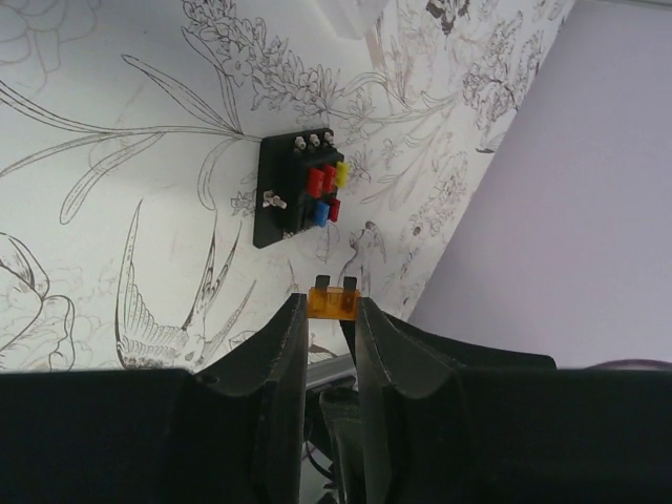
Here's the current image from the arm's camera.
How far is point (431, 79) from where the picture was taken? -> Approximately 0.405 m
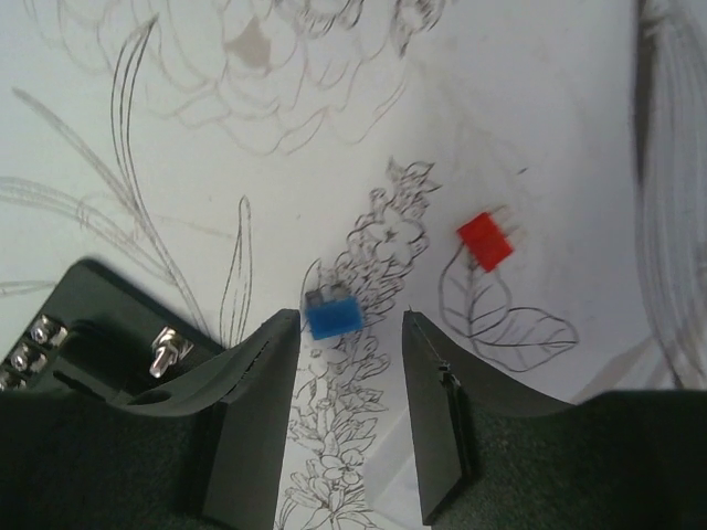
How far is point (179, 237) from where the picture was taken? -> Approximately 0.147 m
